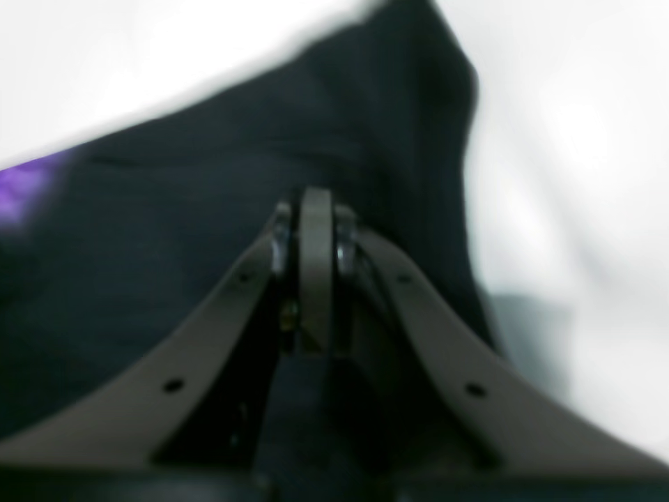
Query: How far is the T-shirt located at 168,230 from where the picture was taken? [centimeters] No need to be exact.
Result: 18
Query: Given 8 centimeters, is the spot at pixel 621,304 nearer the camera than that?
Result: no
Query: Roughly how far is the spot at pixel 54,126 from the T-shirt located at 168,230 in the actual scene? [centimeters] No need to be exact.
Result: 10
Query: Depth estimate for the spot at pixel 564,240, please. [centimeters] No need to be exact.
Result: 14
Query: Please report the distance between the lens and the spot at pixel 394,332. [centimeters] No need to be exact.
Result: 7
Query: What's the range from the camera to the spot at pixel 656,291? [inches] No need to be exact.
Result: 5
